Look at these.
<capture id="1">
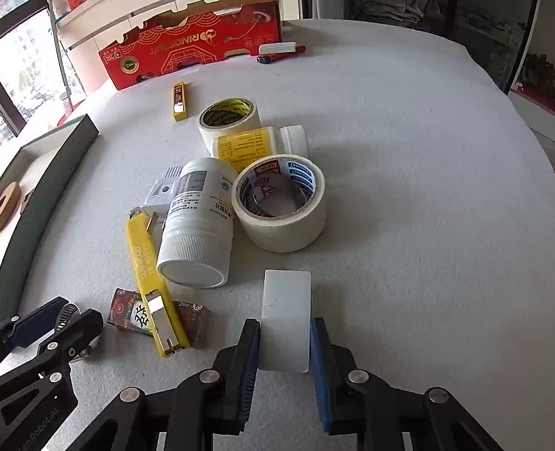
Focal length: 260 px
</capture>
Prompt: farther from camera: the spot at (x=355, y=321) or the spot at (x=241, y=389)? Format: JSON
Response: {"estimate": "spot at (x=355, y=321)"}

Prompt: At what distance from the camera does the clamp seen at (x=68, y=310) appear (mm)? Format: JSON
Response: {"estimate_mm": 132}

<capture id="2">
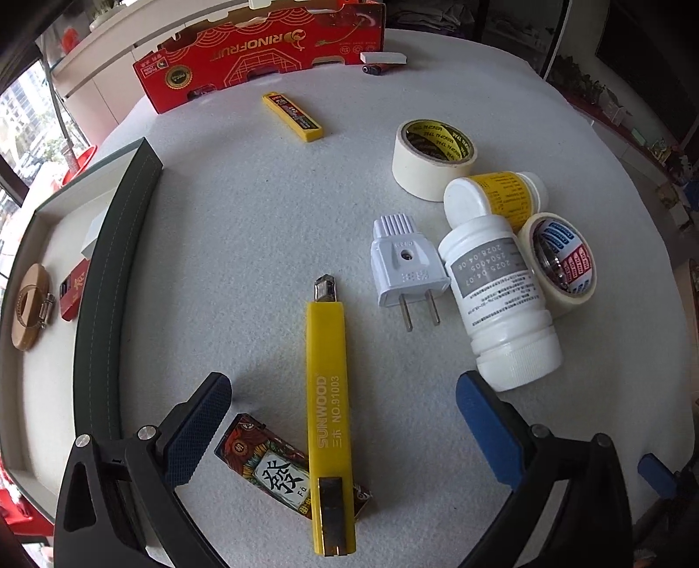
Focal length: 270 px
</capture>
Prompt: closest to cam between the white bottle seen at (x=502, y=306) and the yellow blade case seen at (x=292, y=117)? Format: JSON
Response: {"estimate": "white bottle"}

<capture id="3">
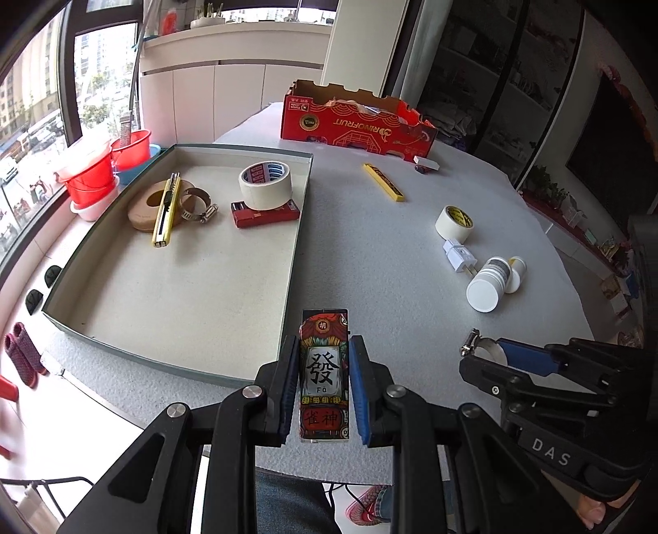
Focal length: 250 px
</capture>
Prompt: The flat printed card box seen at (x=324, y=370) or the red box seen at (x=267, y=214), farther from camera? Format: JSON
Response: {"estimate": "red box"}

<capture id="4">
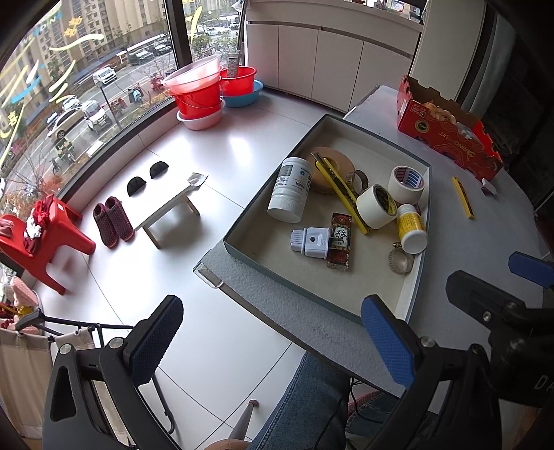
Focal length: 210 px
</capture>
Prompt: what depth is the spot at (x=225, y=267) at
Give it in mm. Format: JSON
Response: {"estimate_mm": 231}

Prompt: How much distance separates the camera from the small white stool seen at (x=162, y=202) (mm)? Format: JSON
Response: {"estimate_mm": 708}

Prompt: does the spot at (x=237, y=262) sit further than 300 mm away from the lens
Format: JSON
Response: {"estimate": false}

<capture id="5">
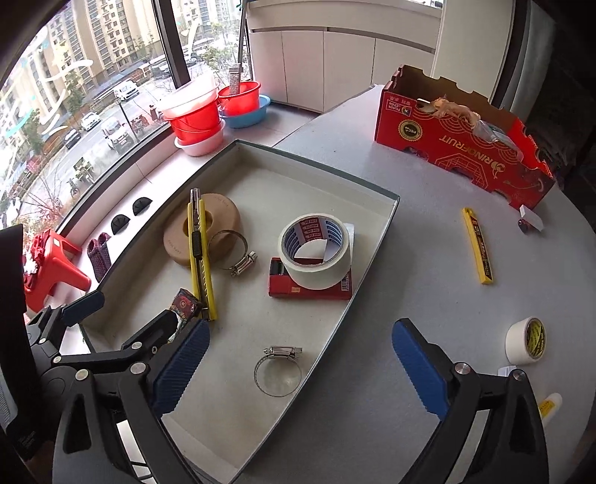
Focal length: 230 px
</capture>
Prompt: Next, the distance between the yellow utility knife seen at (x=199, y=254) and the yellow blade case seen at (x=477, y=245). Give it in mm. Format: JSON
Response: {"estimate_mm": 285}

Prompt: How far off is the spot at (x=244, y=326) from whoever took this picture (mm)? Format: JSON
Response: {"estimate_mm": 178}

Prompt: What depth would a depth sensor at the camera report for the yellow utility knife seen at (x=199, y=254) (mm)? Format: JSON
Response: {"estimate_mm": 183}

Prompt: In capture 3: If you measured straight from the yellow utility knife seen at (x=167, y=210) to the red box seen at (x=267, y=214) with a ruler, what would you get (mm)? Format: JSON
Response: {"estimate_mm": 103}

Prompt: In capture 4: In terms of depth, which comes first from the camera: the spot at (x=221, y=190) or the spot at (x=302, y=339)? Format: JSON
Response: {"estimate": "spot at (x=302, y=339)"}

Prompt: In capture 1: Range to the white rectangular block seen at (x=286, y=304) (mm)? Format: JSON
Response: {"estimate_mm": 121}

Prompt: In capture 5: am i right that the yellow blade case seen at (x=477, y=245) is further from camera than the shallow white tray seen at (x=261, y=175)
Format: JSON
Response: {"estimate": false}

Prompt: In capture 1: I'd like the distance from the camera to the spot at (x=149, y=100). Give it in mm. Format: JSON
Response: {"estimate_mm": 303}

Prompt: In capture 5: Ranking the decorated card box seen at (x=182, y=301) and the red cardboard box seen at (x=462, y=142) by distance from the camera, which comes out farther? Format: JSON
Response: {"estimate": "red cardboard box"}

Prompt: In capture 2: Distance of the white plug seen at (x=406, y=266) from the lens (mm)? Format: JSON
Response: {"estimate_mm": 114}

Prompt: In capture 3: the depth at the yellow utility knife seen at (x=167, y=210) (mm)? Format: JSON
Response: {"estimate_mm": 204}

